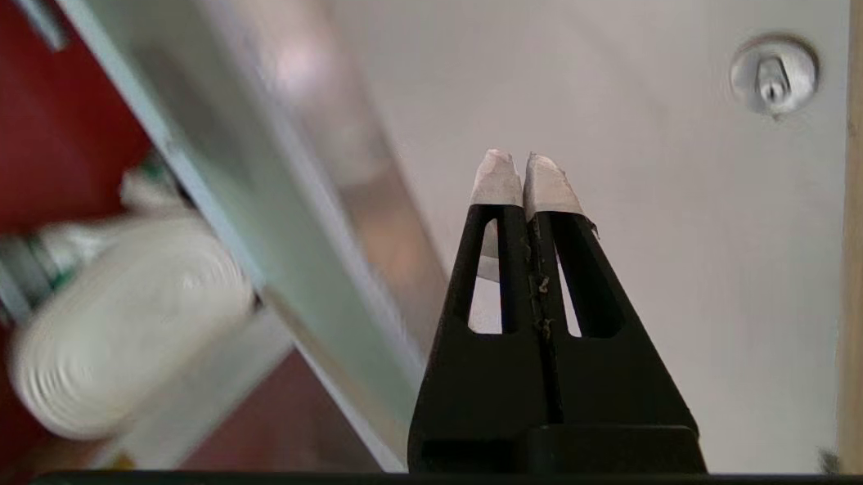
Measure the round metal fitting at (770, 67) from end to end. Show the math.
Actual size ≈ 5.7 cm
Endpoints: (747, 42), (804, 104)
Size in the image = √((804 - 747)² + (104 - 42)²) = 84 px
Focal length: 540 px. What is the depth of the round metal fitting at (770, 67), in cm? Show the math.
Depth = focal length · actual size / size in the image = 540 · 5.7 / 84 = 36.6 cm
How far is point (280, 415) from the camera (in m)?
0.769
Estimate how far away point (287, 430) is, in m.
0.781
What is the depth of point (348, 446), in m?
0.870
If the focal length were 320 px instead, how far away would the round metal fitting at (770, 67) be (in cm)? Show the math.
Depth = focal length · actual size / size in the image = 320 · 5.7 / 84 = 21.7 cm
